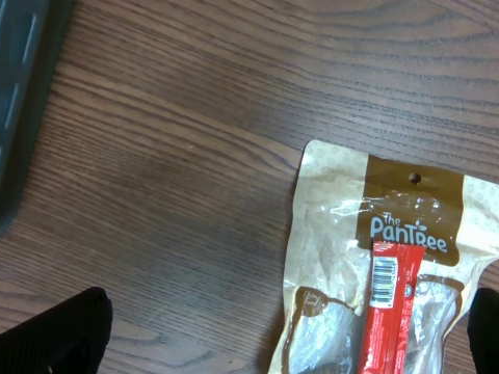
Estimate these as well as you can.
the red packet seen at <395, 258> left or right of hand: right
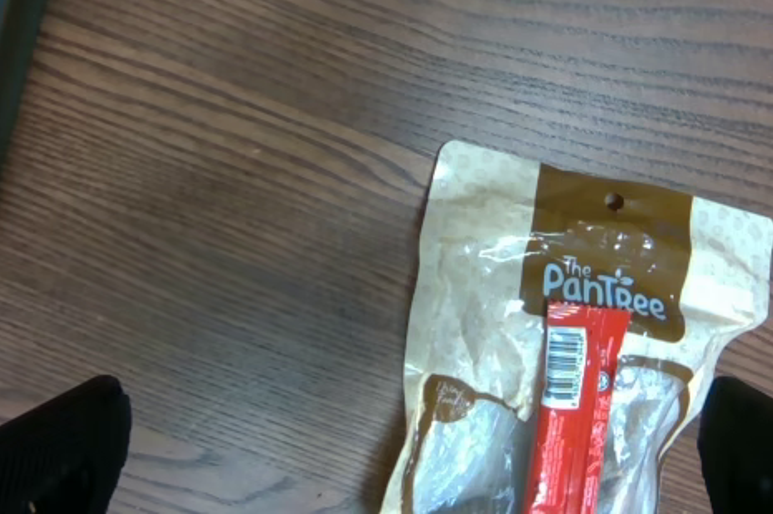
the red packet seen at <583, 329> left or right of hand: right
